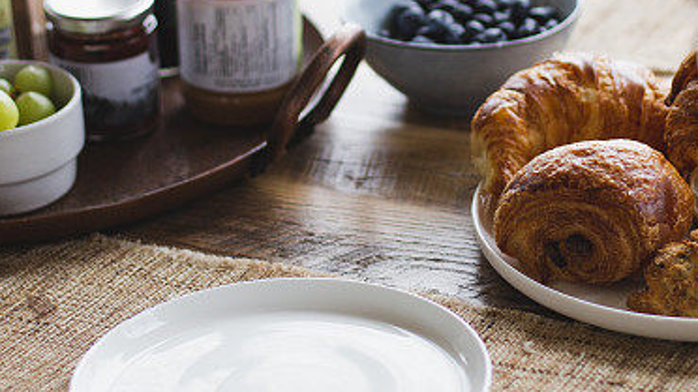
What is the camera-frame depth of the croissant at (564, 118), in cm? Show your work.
Edges: (471, 159), (665, 86)
True span across the view ≈ 13.6 cm
Span in pixels = sqrt((665 - 471)^2 + (159 - 86)^2) = 207 px
Focal length ≈ 1470 px
Distance from the camera = focal length * true span / span in pixels = 1470 * 13.6 / 207 = 96.6 cm
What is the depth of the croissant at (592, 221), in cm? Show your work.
Edges: (493, 214), (693, 214)
True span across the view ≈ 11.9 cm
Span in pixels = 693 - 493 = 200 px
Distance from the camera = focal length * true span / span in pixels = 1470 * 11.9 / 200 = 87.5 cm
